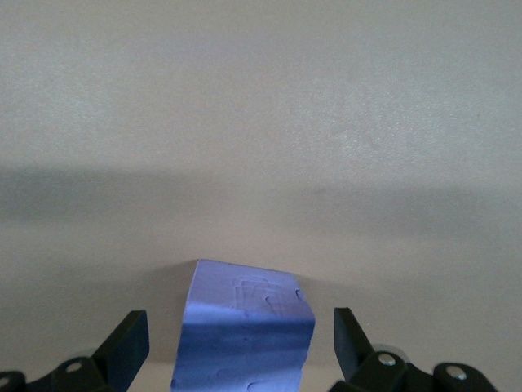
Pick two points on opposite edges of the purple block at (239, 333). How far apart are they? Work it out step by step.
True span: about 6.1 cm
Edges: (182, 324), (309, 346)
Apparent span = sqrt((309 - 182)^2 + (346 - 324)^2) = 129 px
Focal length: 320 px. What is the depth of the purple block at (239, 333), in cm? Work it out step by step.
Distance from the camera = focal length * true span / apparent span = 320 * 6.1 / 129 = 15.1 cm
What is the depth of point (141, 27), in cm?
17.9
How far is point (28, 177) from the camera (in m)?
0.184
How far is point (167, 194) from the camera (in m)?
0.192
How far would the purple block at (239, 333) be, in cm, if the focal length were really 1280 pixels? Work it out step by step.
Distance from the camera = focal length * true span / apparent span = 1280 * 6.1 / 129 = 60.5 cm
